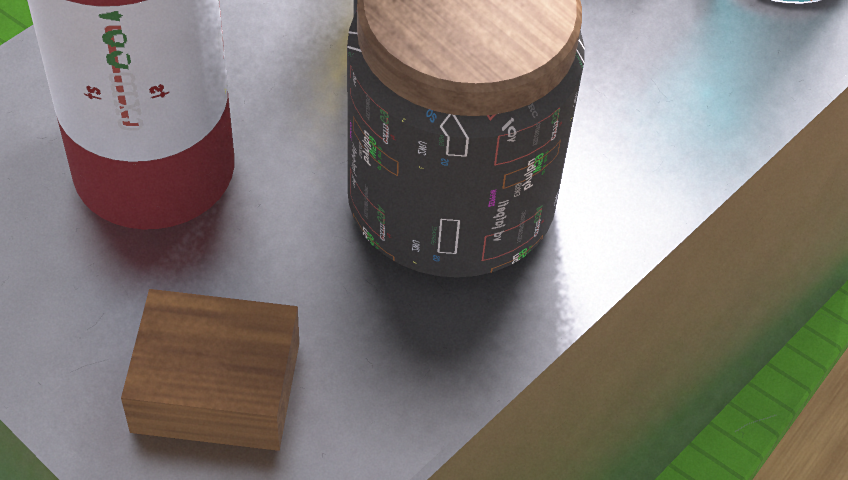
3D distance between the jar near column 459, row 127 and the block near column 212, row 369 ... 0.111 m.
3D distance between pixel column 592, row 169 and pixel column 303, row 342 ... 0.131 m.
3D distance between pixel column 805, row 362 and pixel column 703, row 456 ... 0.089 m.
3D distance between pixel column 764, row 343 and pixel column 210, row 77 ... 0.415 m.
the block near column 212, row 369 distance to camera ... 0.482 m.
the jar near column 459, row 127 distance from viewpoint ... 0.463 m.
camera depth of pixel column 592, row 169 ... 0.565 m.
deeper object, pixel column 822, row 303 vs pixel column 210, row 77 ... Pixel column 822, row 303.
